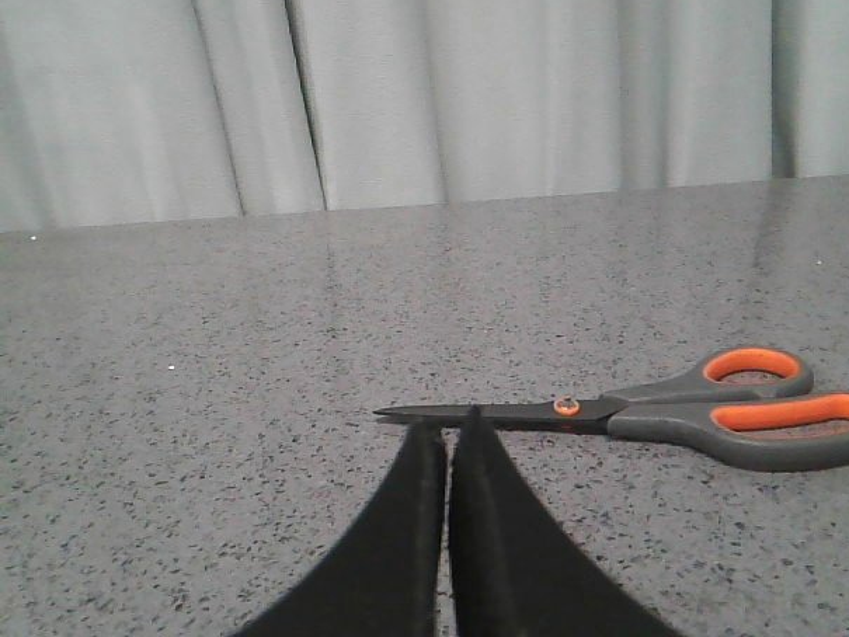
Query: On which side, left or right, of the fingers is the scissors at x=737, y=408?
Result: right
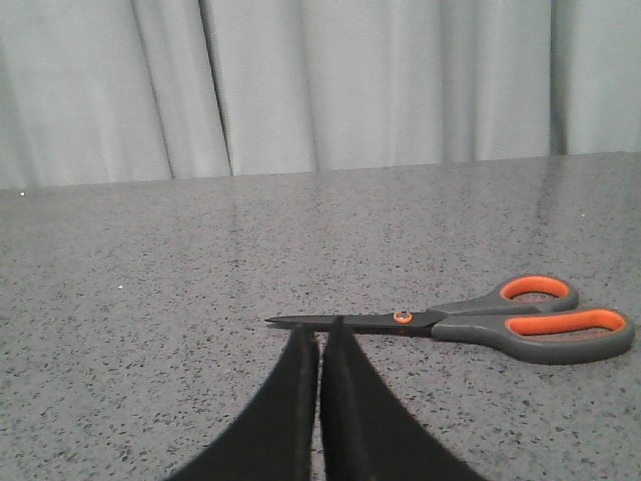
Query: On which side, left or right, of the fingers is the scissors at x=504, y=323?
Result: right
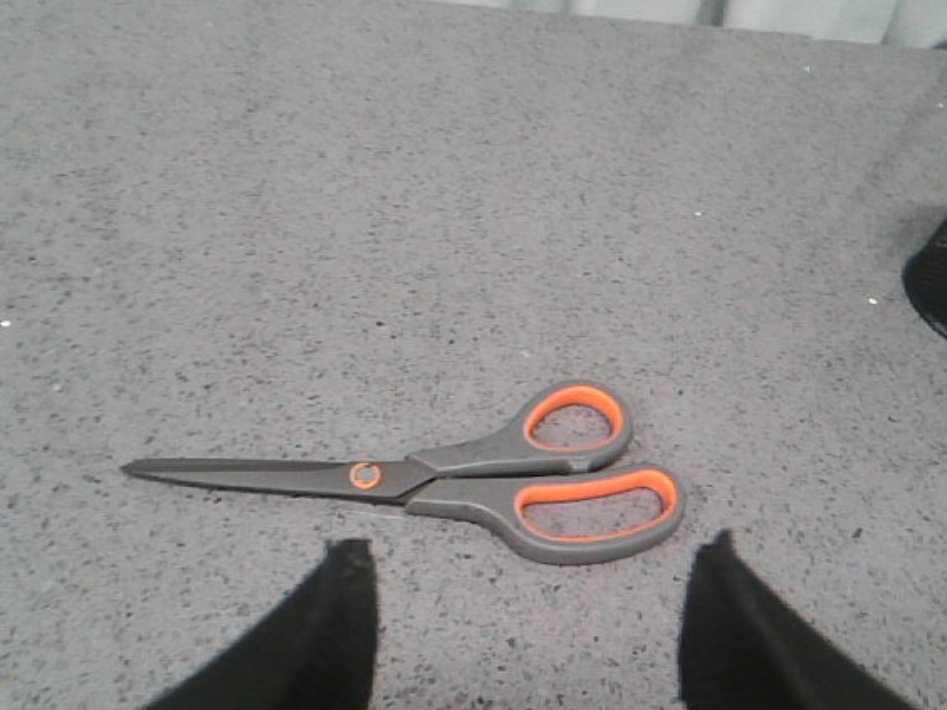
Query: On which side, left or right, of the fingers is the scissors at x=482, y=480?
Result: left
